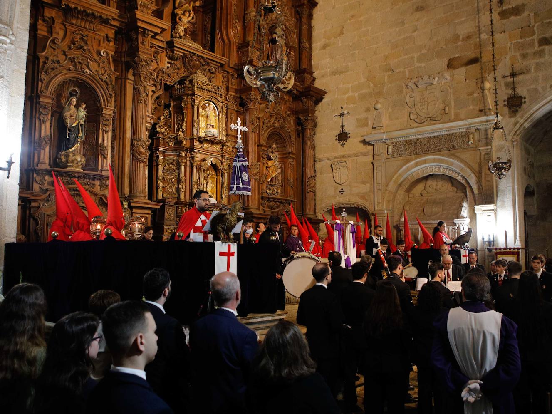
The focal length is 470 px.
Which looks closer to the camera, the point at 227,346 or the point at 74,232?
the point at 227,346

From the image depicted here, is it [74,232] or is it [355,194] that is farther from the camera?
[355,194]

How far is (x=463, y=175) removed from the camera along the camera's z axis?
13.1 m

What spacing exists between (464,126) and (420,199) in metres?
2.63

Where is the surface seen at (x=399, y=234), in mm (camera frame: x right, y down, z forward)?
(3839, 853, 14487)

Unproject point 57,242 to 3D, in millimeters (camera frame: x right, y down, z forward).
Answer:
(-2808, 454, 6018)

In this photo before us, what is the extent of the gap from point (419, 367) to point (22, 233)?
26.5 ft

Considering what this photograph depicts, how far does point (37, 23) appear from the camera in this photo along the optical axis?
972cm

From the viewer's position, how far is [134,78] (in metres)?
11.1

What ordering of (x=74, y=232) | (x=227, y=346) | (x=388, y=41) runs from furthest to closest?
(x=388, y=41) → (x=74, y=232) → (x=227, y=346)

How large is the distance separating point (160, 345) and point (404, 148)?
41.5 feet

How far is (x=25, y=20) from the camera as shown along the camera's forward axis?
666 cm

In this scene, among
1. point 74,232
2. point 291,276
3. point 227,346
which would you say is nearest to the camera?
point 227,346

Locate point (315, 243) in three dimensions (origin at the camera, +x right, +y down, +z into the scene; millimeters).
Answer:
(872, 799, 10197)

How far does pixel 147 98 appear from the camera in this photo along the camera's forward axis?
36.9ft

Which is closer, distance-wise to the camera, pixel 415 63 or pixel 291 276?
pixel 291 276

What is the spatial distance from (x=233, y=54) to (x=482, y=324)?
12.2 meters

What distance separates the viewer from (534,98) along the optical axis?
12269mm

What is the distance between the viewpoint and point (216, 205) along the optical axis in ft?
21.0

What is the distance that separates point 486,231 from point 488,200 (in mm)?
872

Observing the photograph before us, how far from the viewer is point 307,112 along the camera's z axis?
15711mm

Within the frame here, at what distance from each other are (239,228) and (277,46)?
3750 mm

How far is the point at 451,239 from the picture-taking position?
13.2 meters
